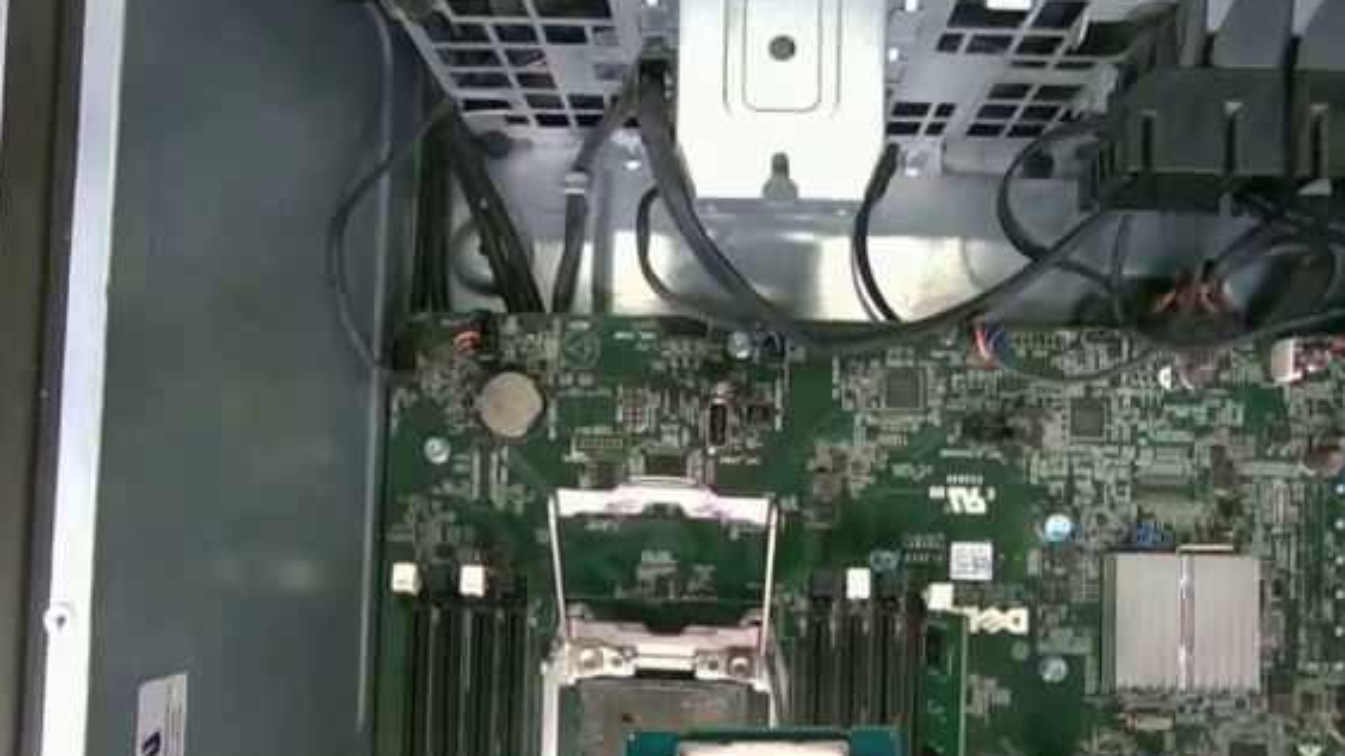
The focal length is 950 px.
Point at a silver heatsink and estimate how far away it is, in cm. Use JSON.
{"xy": [1181, 614], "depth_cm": 28.3}
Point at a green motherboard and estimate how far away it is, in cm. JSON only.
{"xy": [969, 506], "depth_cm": 29.6}
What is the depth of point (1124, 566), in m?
0.285
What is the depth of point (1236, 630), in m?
0.282
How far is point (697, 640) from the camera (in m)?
0.286
